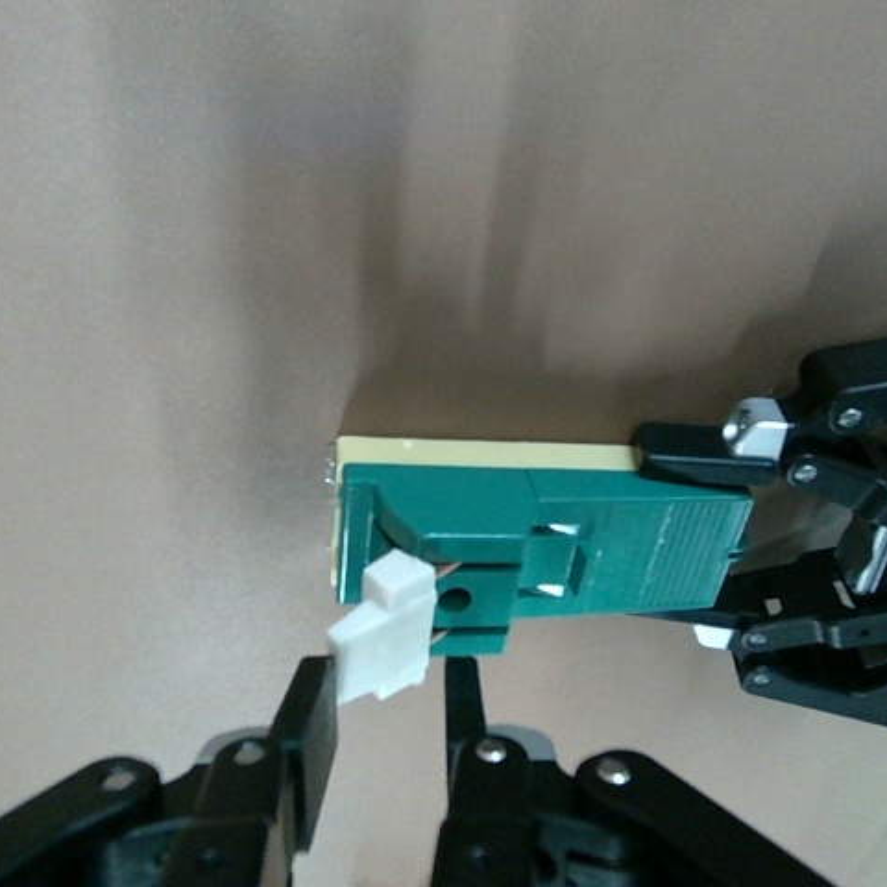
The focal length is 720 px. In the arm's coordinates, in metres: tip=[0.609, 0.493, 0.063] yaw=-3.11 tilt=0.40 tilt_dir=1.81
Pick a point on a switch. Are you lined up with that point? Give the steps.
Switch: at (581, 555)
Spot straight below the gripper: (389, 693)
Offset right in the picture ≈ 0.055 m
Offset up in the picture ≈ 0.007 m
Picture right, in the arm's axes = (cos(yaw), sin(yaw)) = (cos(-3.11), sin(-3.11)) = (-1.000, -0.032)
Picture up, in the arm's axes = (-sin(yaw), cos(yaw)) = (0.032, -1.000)
Move = offset right × picture right + offset up × picture up = 0.055 × (-1.000, -0.032) + 0.007 × (0.032, -1.000) = (-0.055, -0.009) m
Goal = tip + move = (0.609, 0.493) + (-0.055, -0.009) = (0.554, 0.484) m
Distance to move = √((-0.055)² + (-0.009)²) = 0.056 m
Lined up (within 0.02 m)? 0.056 ≥ 0.02, so no
